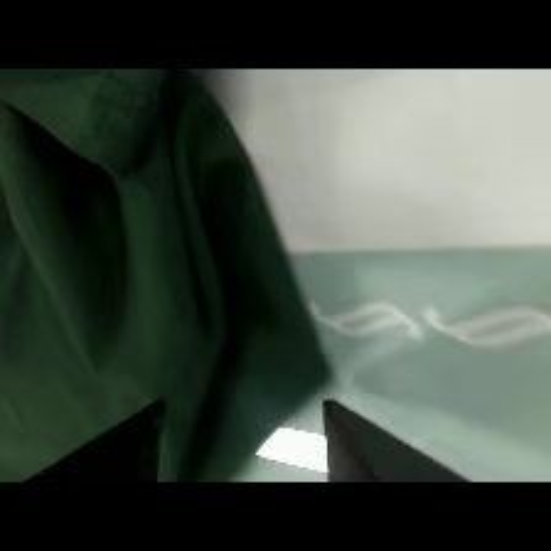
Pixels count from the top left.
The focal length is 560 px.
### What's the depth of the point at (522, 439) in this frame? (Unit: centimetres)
14.2 centimeters

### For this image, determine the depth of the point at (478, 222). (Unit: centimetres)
13.1 centimeters

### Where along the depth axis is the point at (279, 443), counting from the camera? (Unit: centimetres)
20.2 centimeters

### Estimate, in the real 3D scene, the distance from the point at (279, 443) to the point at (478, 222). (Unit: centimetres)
10.7 centimeters

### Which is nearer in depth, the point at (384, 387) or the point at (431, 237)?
the point at (431, 237)

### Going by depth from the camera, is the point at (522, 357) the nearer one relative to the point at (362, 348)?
yep

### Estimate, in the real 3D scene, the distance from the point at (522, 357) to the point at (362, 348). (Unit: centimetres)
4.3 centimeters

